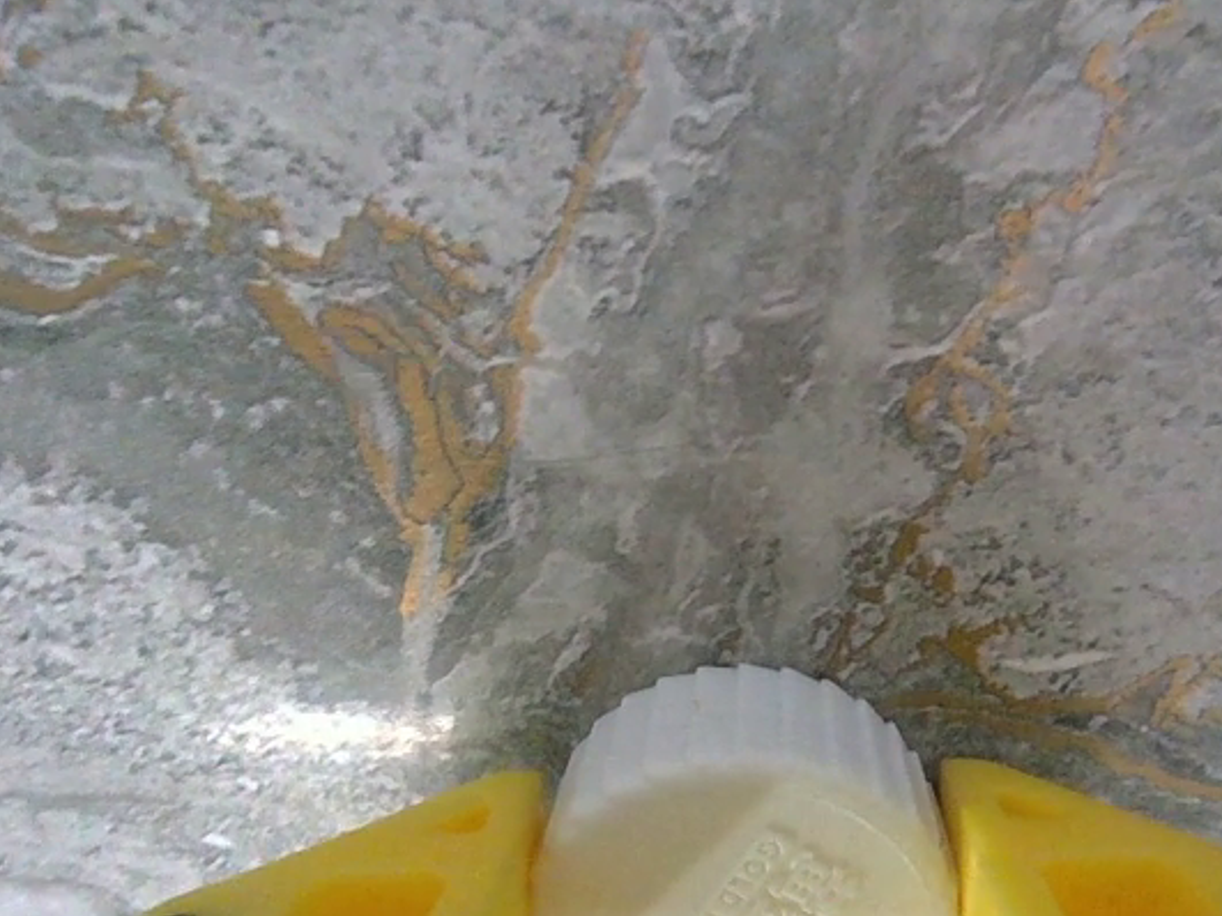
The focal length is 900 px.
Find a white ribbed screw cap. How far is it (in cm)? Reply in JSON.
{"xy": [744, 866], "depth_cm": 7.9}
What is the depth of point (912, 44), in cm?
7.4
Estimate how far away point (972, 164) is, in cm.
7.7
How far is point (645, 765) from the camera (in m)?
0.079
